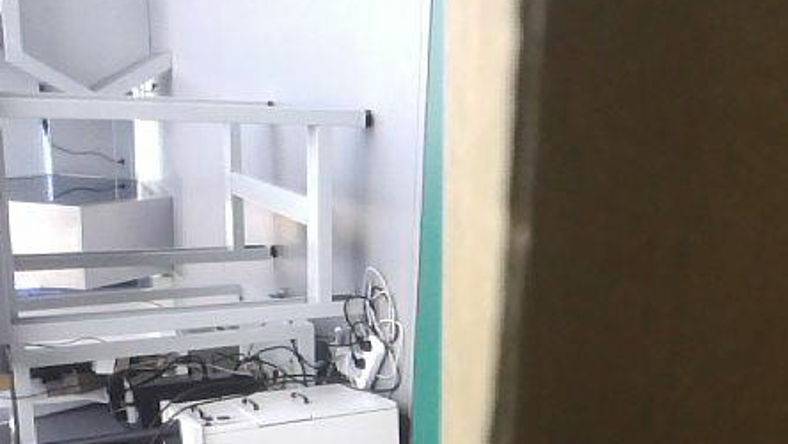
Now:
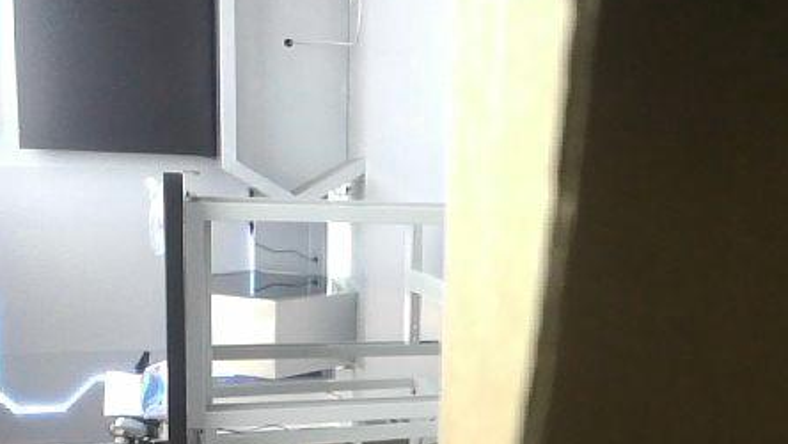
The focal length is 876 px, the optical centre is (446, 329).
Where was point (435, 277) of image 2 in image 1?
[259, 180]
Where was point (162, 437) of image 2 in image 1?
out of view
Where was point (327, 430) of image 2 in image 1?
[148, 341]
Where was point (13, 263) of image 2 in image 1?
out of view
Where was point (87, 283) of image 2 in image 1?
out of view
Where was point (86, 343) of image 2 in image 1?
out of view
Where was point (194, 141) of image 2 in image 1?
out of view
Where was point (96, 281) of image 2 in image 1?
out of view
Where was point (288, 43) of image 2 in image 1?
out of view
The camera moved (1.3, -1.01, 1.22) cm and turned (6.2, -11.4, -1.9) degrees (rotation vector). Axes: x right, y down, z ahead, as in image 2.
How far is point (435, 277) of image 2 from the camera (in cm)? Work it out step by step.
Match in image 1: (259, 180)
Lens distortion: small
Corrected for the turn = (259, 180) rotated by (-6.2, 11.4, 1.9) degrees = (441, 276)
Disparity in x = 441 - 435 = 6 px, too small to triangulate
Depth by eye ≈ 366.4 cm
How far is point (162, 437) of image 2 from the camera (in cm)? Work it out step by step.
Match in image 1: out of view, so can't triangulate
Depth by eye ≈ 263.4 cm
